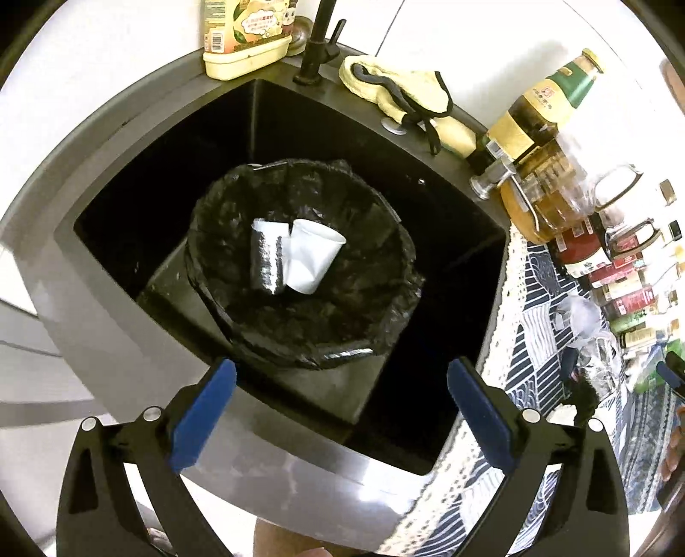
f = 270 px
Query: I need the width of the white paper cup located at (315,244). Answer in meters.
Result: 0.061 meters, roughly.
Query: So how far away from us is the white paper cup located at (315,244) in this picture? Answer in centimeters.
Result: The white paper cup located at (315,244) sits about 34.3 centimeters away.
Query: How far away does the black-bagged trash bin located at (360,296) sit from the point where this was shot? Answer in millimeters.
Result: The depth is 346 millimeters.
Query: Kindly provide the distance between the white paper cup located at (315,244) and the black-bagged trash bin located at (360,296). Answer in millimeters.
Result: Approximately 90 millimeters.
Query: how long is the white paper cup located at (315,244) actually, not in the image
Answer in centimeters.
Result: I'd say 9.7 centimeters.
